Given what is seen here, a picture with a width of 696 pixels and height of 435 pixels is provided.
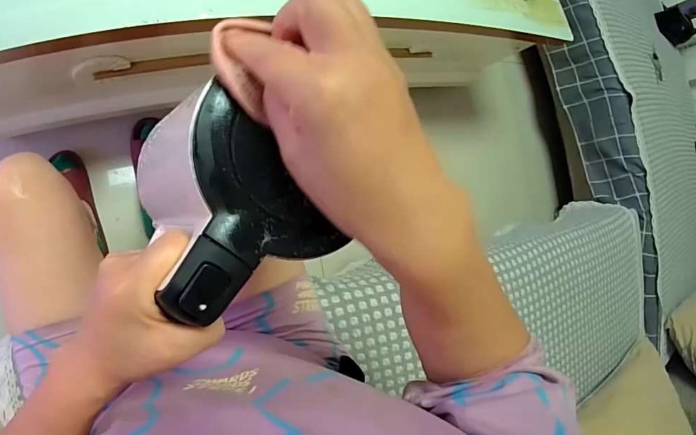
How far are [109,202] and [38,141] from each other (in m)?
0.203

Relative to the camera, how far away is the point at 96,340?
0.747 ft

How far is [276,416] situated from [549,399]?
187mm

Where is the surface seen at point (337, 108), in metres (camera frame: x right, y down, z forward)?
(-0.004, -0.047, 0.185)

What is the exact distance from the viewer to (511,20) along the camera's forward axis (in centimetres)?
73.6

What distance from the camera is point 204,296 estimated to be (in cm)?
22.1

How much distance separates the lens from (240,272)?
23.6 cm

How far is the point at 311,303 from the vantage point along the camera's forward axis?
52.5 cm

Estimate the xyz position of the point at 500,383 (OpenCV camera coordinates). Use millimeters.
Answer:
(113, 113, 283)

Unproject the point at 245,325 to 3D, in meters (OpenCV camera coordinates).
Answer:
(-0.111, 0.120, 0.467)

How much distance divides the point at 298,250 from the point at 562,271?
2.378 feet

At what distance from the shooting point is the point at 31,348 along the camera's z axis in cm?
35.9

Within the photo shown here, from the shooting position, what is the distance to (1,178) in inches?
13.18

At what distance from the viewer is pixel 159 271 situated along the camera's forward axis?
9.05 inches

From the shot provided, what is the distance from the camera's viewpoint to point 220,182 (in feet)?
0.752

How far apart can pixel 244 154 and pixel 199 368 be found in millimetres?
202
